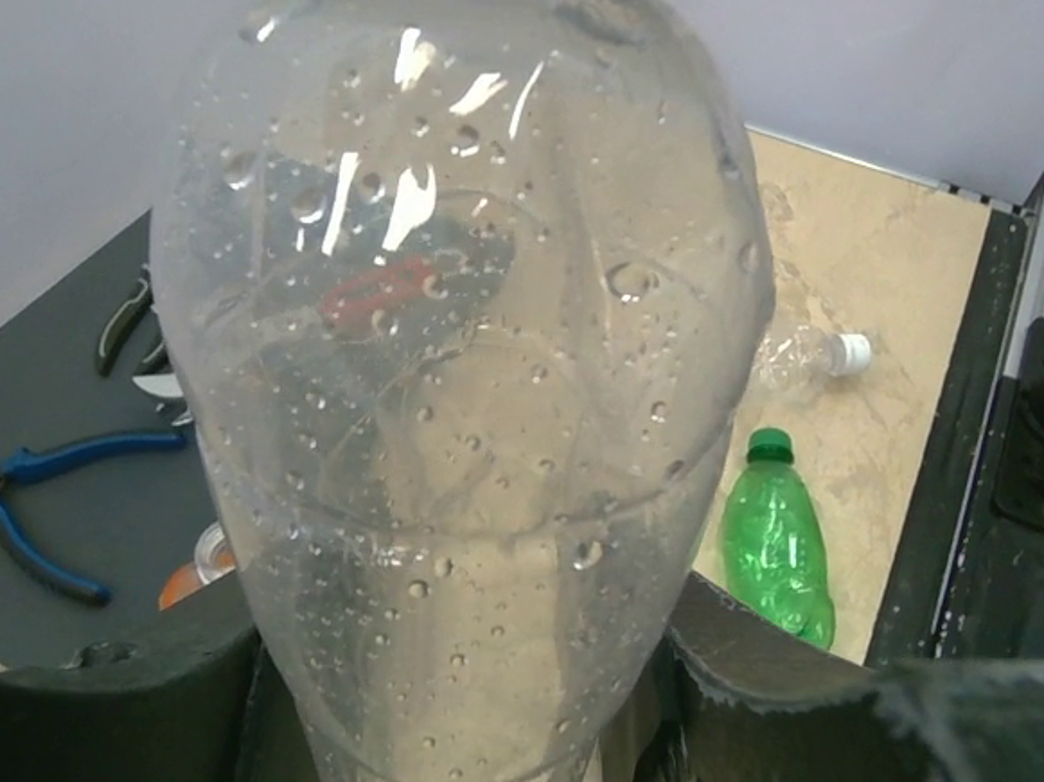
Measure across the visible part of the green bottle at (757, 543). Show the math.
True size ≈ 6.1 cm
Opposite edges: (723, 549), (820, 534)
Size in pixels = √((820 − 723)² + (549 − 534)²) = 98 px
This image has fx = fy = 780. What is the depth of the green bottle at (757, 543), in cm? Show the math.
Depth = focal length × true size / size in pixels = 780 × 6.1 / 98 = 48.6 cm
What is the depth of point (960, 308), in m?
0.65
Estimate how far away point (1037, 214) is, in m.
0.72
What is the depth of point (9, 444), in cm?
51.8
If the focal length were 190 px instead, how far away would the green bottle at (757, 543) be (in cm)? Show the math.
Depth = focal length × true size / size in pixels = 190 × 6.1 / 98 = 11.8 cm
